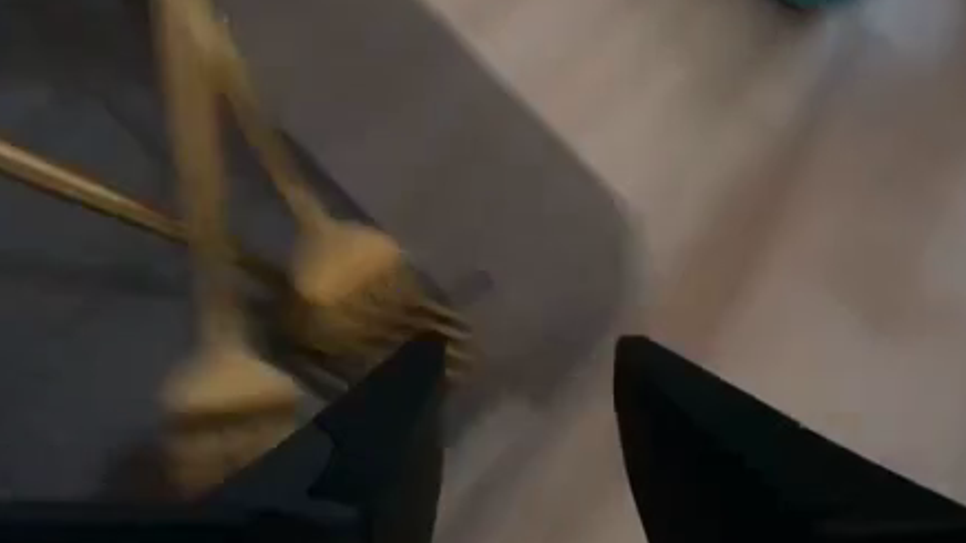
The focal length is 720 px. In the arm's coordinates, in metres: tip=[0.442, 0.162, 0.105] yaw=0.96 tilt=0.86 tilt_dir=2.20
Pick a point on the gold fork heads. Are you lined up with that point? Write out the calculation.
Gold fork heads: at (317, 278)
Going straight down, the gripper lands at: (380, 471)
Offset right in the picture ≈ -0.027 m
Offset up in the picture ≈ 0.039 m
Picture right, in the arm's axes = (cos(yaw), sin(yaw)) = (cos(0.96), sin(0.96)) = (0.574, 0.819)
Picture up, in the arm's axes = (-sin(yaw), cos(yaw)) = (-0.819, 0.574)
Move = offset right · picture right + offset up · picture up = -0.027 · (0.574, 0.819) + 0.039 · (-0.819, 0.574) = (-0.047, 0.000) m
Goal = tip + move = (0.442, 0.162) + (-0.047, 0.000) = (0.395, 0.162) m
Length of the move = √((-0.047)² + 0.000²) = 0.047 m
Lined up (within 0.02 m)? 0.047 ≥ 0.02, so no
